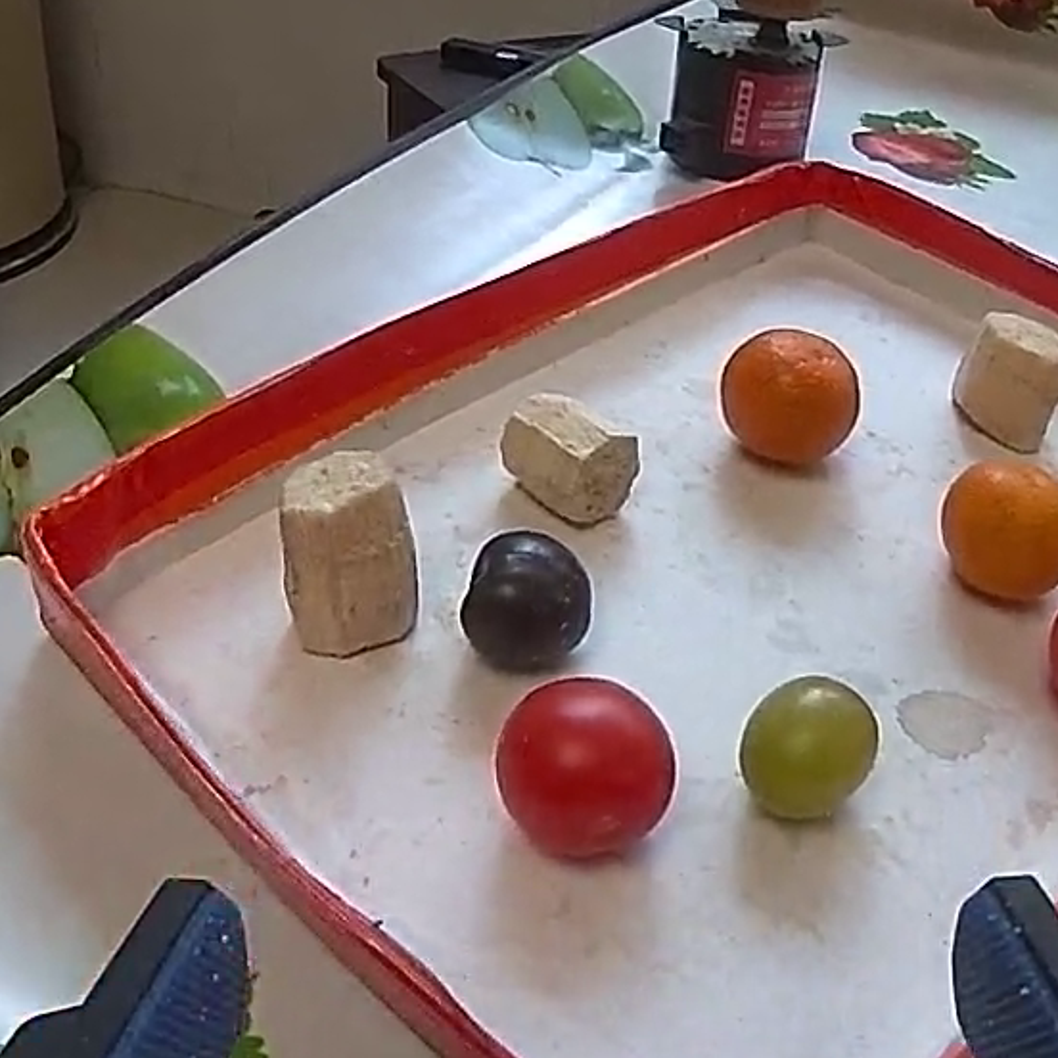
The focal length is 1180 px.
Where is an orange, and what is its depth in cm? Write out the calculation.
Pixel: (1012, 524)
Edge pixels: (1012, 460), (1012, 602)
Size in pixels = 602 - 460 = 142 px
Real size ≈ 3.3 cm
Distance = focal length · real size / size in pixels = 1180 · 3.3 / 142 = 27.4 cm
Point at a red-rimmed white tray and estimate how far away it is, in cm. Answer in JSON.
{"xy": [713, 1024], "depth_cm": 19.4}
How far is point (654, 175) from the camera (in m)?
0.45
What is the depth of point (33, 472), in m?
0.26
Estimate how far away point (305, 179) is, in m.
1.88
